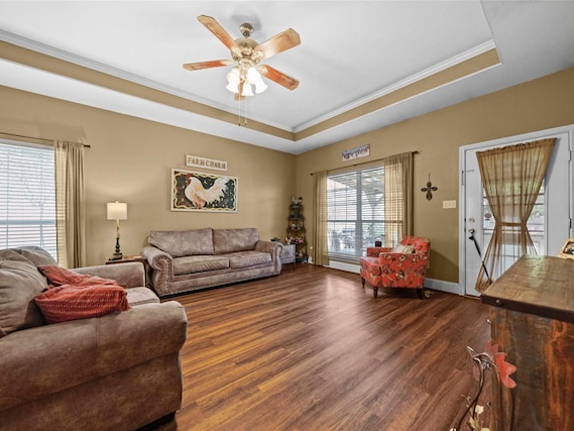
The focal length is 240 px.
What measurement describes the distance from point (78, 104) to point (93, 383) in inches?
153

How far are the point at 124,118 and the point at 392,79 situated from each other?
161 inches

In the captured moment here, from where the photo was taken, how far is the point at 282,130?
16.1 ft

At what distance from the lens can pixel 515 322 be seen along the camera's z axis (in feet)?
2.52

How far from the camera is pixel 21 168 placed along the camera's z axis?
9.71ft

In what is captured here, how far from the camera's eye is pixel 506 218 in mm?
3046

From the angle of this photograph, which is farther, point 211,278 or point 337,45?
point 211,278

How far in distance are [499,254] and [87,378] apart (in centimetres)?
413

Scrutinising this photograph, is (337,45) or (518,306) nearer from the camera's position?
(518,306)

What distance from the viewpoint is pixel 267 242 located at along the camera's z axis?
15.2 ft

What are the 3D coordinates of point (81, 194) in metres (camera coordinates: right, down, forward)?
(-2.92, -0.30, 3.24)

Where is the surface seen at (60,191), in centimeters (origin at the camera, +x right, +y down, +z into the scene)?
(-312, -33, 313)

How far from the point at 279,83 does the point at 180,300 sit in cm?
306

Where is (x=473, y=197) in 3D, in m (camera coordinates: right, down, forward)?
(2.56, -0.25, 3.33)

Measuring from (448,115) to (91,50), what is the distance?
4732 millimetres

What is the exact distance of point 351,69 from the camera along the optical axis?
3.07m

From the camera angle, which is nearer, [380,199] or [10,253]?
[10,253]

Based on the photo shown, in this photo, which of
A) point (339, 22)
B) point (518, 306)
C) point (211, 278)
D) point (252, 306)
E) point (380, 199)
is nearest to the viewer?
point (518, 306)

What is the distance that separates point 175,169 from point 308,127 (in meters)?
2.68

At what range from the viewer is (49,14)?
2.16 metres

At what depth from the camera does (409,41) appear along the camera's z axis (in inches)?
103

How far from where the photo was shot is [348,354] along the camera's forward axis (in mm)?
1911

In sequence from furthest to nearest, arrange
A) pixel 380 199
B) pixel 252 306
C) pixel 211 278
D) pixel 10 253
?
pixel 380 199
pixel 211 278
pixel 252 306
pixel 10 253
